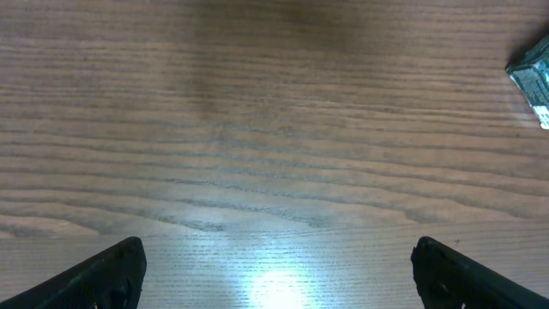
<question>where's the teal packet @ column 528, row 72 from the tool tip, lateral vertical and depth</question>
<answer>right: 0.191m, up: 0.036m, forward: 0.144m</answer>
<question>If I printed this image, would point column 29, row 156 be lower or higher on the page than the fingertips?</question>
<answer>higher</answer>
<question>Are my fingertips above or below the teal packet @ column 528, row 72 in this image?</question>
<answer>below</answer>
